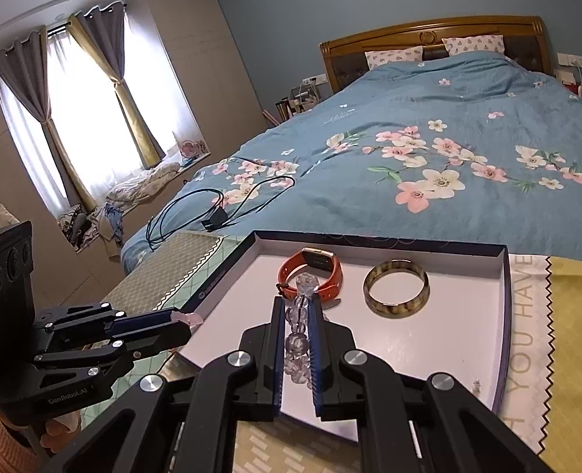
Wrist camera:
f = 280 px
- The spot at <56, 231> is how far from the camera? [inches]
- 58.9 inches.
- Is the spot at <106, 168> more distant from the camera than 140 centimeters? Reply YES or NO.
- YES.
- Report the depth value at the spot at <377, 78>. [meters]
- 1.587 meters.
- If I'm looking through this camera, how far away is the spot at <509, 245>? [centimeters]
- 31.3 centimeters.
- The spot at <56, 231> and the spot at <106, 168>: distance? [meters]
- 0.801 meters.
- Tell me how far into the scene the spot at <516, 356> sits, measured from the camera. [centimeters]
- 14.8 centimeters.
